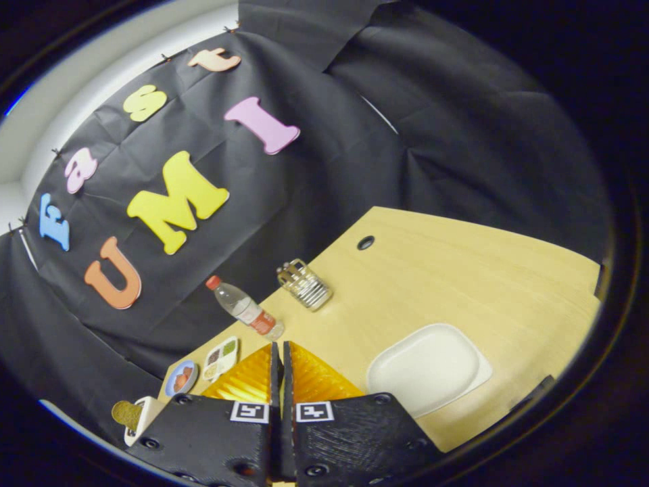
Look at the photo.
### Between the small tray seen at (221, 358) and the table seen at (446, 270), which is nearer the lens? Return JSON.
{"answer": "table"}

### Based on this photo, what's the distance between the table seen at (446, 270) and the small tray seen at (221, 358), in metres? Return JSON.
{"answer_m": 0.629}

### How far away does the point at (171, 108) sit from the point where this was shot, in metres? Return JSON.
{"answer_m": 0.537}

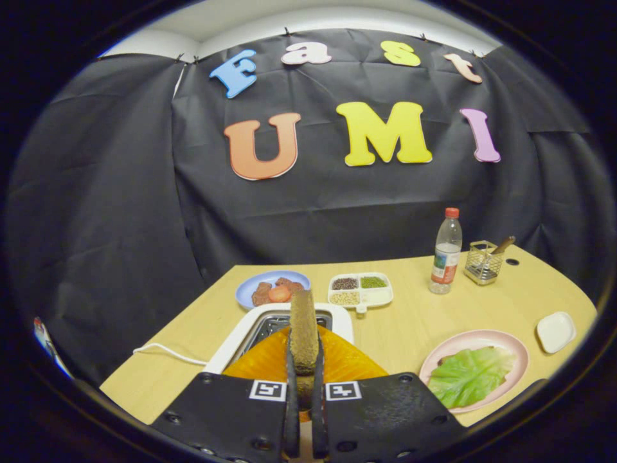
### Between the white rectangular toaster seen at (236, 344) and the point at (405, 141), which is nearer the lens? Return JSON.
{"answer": "white rectangular toaster seen at (236, 344)"}

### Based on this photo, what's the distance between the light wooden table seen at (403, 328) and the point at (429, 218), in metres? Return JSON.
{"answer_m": 0.565}

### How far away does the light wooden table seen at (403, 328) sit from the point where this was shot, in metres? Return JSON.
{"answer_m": 0.335}

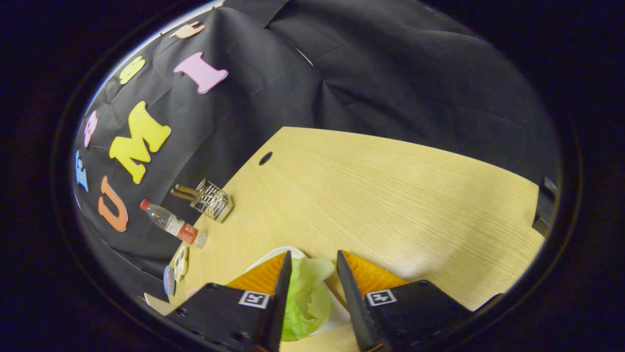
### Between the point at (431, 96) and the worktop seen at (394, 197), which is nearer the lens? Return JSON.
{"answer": "worktop seen at (394, 197)"}

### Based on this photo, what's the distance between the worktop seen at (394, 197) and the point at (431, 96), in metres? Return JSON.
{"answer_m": 0.492}

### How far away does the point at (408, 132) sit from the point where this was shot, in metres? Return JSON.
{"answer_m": 0.598}

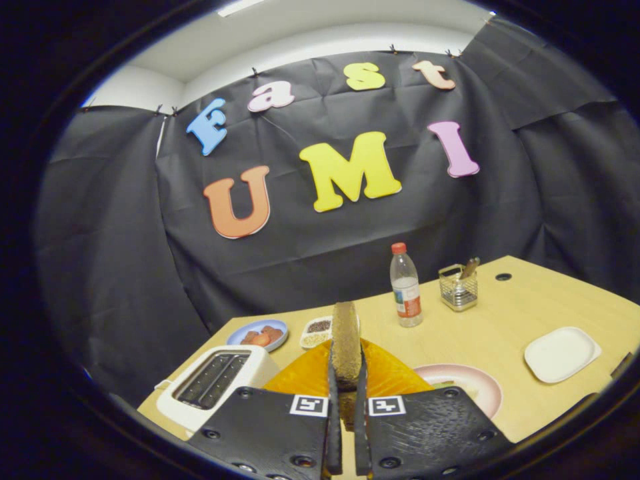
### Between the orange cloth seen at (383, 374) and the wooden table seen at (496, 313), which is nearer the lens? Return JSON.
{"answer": "orange cloth"}

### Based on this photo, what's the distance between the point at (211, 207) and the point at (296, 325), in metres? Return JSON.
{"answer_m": 0.660}

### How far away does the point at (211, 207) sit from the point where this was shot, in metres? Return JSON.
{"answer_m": 0.852}

